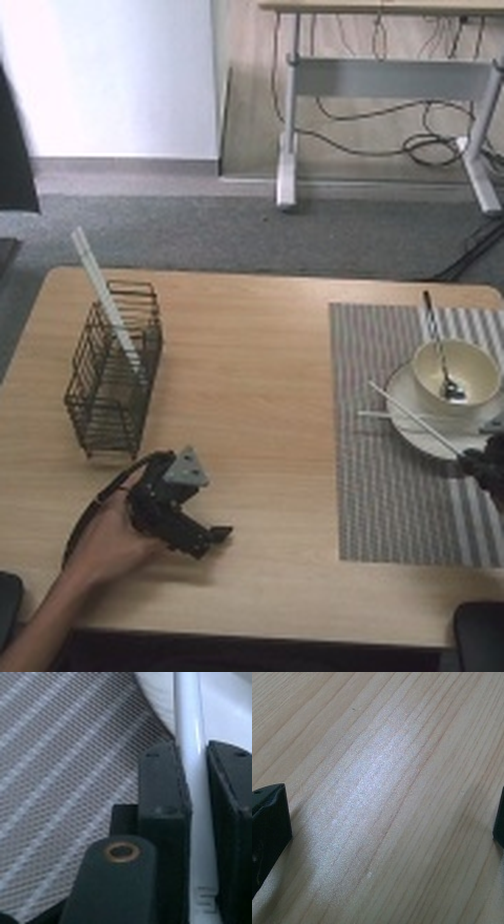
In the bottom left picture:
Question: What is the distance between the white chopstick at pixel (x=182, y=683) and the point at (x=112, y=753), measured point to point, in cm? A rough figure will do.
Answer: approx. 7 cm

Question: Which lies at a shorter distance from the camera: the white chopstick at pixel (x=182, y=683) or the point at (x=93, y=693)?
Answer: the white chopstick at pixel (x=182, y=683)

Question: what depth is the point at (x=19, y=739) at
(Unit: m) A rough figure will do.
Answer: approx. 0.19 m

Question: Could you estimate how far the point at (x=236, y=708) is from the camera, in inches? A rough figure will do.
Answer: approx. 7 in

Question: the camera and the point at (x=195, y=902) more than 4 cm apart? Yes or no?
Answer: yes

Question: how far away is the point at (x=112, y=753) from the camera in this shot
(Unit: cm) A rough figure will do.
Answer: approx. 19 cm

